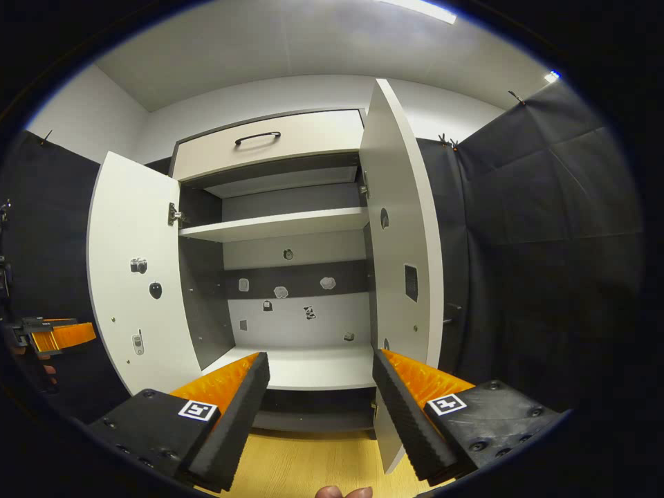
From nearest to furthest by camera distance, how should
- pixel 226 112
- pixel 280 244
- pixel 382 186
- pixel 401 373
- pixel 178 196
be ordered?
pixel 401 373 < pixel 382 186 < pixel 178 196 < pixel 280 244 < pixel 226 112

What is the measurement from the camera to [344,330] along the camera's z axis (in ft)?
2.469

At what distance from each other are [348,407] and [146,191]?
877 millimetres

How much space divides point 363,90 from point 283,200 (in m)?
1.128

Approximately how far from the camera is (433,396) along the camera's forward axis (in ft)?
0.248

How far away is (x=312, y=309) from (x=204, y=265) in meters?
0.408

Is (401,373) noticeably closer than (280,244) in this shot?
Yes

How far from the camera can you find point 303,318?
75.0cm

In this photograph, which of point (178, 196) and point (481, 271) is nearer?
point (178, 196)

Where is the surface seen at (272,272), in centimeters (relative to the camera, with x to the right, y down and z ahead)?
(-21.0, 9.5, 75.3)

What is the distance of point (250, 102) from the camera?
41.39 inches

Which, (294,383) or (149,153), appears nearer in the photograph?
(294,383)

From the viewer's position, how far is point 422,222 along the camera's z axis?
0.205 m

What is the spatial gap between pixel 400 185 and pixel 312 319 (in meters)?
0.641

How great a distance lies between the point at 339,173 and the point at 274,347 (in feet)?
2.335

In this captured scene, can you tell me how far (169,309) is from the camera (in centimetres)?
40.1

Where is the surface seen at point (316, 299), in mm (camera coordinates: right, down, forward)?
(-53, 200, 757)

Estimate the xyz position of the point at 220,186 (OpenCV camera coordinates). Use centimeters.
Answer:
(-33.9, -22.2, 59.4)

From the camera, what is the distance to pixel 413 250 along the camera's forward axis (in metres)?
0.237

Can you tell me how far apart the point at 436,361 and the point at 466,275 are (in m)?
0.947

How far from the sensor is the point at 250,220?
1.578 ft

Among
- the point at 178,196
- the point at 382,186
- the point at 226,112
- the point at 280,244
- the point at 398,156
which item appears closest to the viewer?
the point at 398,156

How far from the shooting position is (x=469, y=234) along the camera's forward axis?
965 millimetres
